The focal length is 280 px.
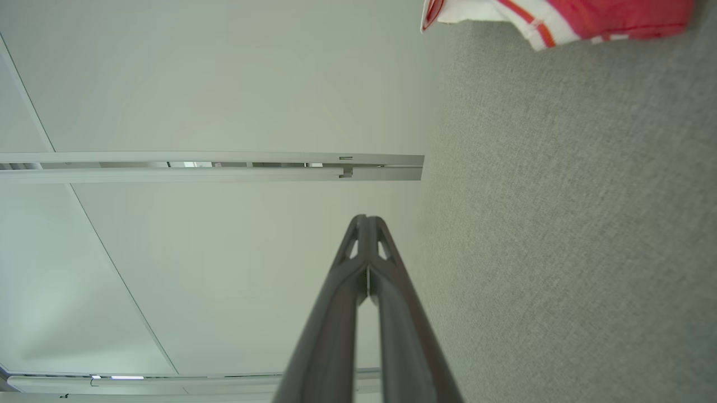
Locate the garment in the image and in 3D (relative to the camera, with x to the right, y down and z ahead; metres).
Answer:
[559, 17], at (0.080, -0.072, 0.105)

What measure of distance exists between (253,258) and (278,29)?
0.516 meters

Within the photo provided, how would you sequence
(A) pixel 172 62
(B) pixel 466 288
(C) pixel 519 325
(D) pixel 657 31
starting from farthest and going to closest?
(A) pixel 172 62
(B) pixel 466 288
(C) pixel 519 325
(D) pixel 657 31

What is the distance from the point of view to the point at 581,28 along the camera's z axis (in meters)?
0.099

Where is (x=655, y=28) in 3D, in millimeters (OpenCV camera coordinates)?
(104, -60, 89)

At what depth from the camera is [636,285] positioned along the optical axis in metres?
0.117

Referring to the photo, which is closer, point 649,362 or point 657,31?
point 657,31

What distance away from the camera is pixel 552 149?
0.162 metres

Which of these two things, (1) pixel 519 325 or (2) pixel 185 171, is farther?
(2) pixel 185 171

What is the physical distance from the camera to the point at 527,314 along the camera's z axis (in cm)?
18.3

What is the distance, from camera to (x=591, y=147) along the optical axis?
5.39 inches

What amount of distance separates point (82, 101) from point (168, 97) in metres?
0.170

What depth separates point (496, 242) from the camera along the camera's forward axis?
218 mm

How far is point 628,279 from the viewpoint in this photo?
4.71 inches

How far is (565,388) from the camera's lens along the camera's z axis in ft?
0.505

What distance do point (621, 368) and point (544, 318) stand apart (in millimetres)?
48

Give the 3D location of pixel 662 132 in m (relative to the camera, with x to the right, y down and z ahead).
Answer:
(0.122, -0.027, 0.105)

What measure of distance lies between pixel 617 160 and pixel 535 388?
0.503ft
